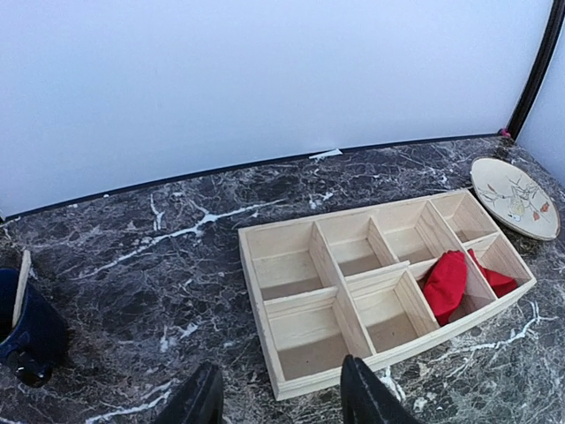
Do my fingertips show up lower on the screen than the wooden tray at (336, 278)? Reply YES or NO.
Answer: YES.
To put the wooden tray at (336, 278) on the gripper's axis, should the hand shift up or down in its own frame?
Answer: Down.
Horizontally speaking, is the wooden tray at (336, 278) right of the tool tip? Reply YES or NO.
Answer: YES.
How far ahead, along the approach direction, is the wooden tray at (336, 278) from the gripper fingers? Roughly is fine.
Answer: 16 centimetres.
